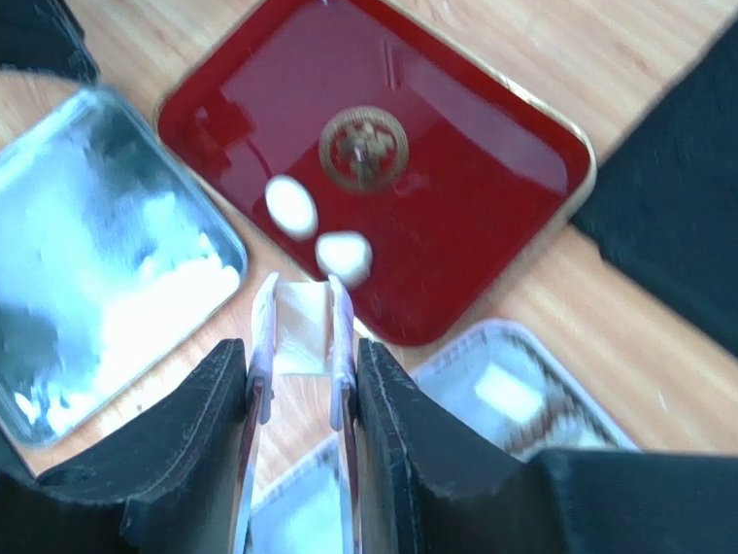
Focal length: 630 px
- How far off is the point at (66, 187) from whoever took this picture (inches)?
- 16.0 in.
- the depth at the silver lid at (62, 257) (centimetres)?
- 39.3 cm.
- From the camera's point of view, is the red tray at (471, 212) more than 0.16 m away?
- Yes.
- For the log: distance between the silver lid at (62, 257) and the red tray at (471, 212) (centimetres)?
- 26.3 cm.
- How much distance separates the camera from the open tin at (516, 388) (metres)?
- 0.336 m.
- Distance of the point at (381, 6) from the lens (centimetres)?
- 40.7 cm.
